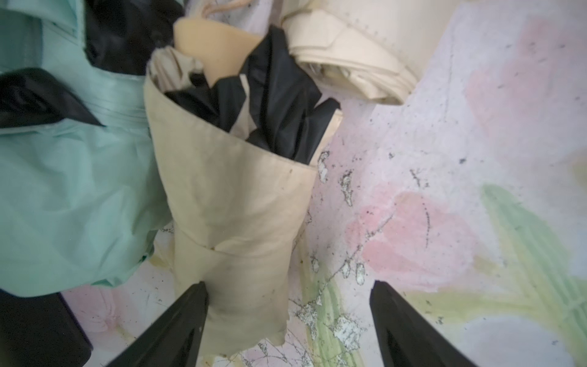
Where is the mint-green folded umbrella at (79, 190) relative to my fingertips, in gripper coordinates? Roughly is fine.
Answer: Using the gripper's own axes, the move from the fingertips to the mint-green folded umbrella at (79, 190) is 9 centimetres left, 4 centimetres up and 1 centimetre forward.
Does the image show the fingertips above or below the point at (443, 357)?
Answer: The fingertips appear above the point at (443, 357) in the image.
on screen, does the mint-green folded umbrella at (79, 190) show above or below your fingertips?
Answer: In the photo, the mint-green folded umbrella at (79, 190) is above the fingertips.
